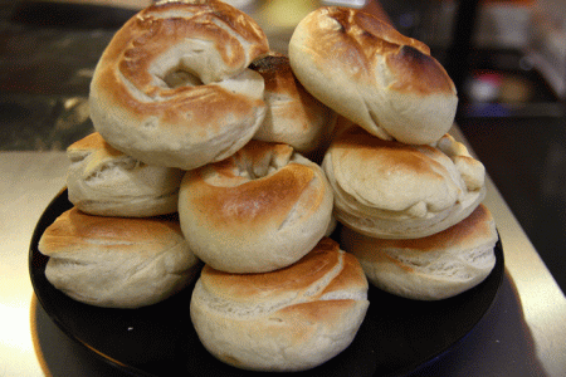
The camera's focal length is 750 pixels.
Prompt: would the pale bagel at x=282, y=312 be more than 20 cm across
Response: nope

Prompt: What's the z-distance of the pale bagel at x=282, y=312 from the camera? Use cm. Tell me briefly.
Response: Maybe 41.9 cm.

